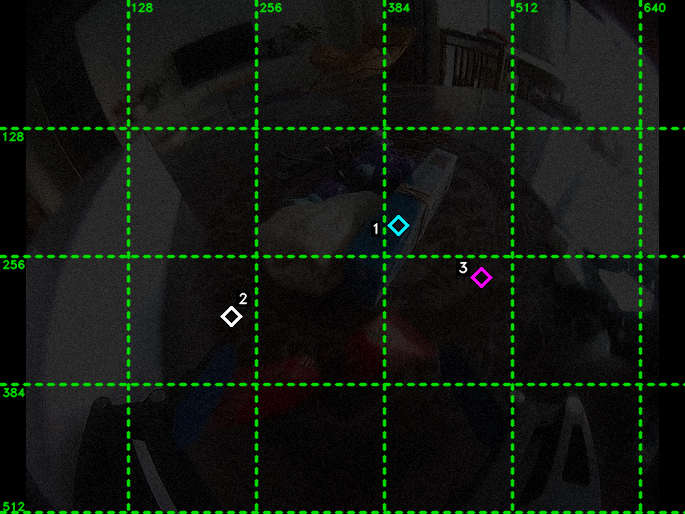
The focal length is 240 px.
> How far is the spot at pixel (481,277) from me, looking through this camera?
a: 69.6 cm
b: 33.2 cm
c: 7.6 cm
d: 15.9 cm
d
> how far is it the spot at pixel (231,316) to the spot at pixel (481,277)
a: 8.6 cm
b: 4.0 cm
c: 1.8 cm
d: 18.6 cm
d
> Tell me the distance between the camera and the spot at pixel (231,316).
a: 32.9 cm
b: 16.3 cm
b
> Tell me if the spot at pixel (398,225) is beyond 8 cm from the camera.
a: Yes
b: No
a
